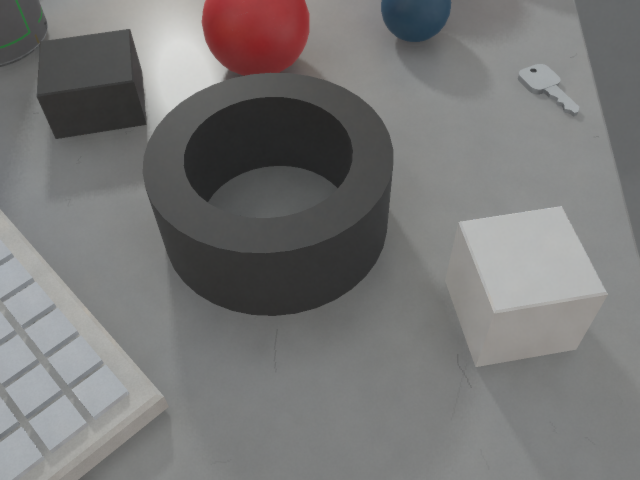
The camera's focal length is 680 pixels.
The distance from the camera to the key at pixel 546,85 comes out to 39.7cm.
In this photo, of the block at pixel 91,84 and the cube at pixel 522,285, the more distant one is the block.
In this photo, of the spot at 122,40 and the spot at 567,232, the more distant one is the spot at 122,40.
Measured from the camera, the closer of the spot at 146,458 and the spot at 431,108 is the spot at 146,458.
